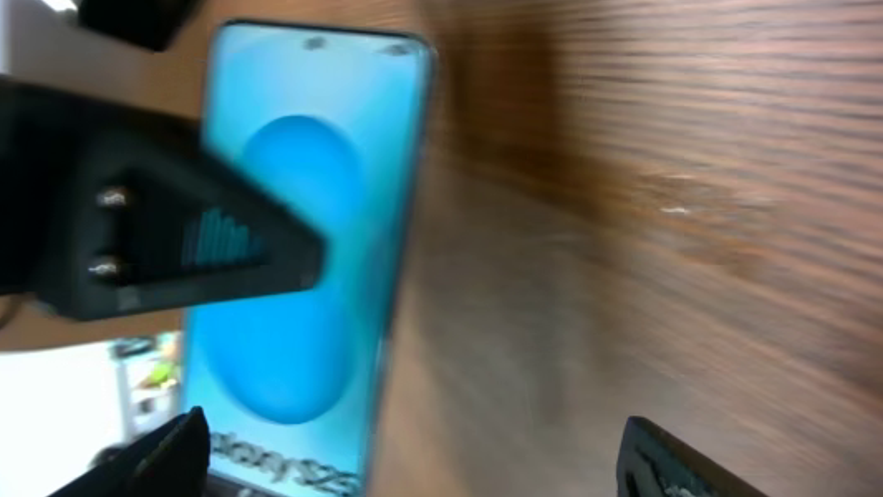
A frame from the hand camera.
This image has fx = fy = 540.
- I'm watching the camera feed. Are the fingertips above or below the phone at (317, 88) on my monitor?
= below
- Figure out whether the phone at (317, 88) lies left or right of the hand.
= left
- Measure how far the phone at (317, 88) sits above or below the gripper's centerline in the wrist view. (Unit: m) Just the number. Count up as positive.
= 0.048
